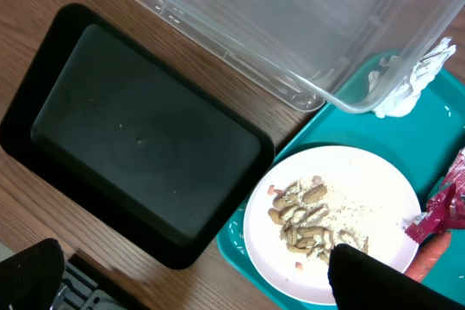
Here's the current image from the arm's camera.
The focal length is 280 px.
Tell me: left or right, which way does the teal tray at column 418, row 140 have to move in this photo to be in line with the gripper? left
In image terms, is the needed movement of the black tray at column 113, row 127 to the left or to the right to align it with the gripper? right
To place the carrot at column 430, row 253 at the black tray at column 113, row 127, which direction across the image would it travel, left or right? left
If the black tray at column 113, row 127 were slid to the carrot at column 430, row 253, which way would it move in the image, down or up? down
To reach the teal tray at column 418, row 140 in this image, which way should the carrot at column 430, row 253 go vertically? up
